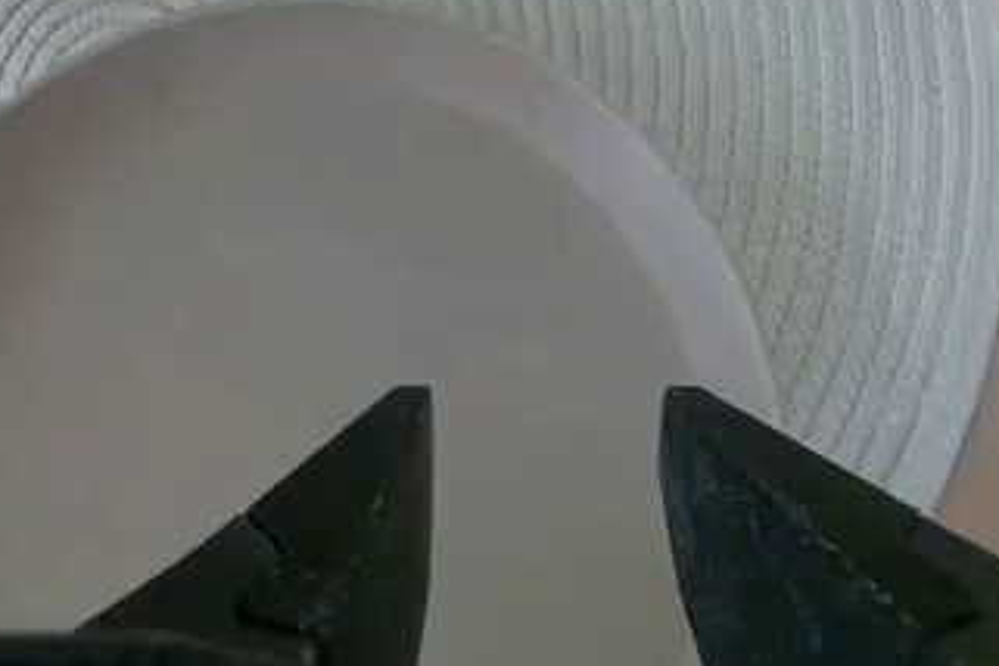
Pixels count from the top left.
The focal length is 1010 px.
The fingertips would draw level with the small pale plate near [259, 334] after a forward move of 9.4cm.
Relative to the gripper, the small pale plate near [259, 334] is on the left.
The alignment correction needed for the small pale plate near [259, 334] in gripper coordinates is 5.1cm to the left and 3.2cm down.
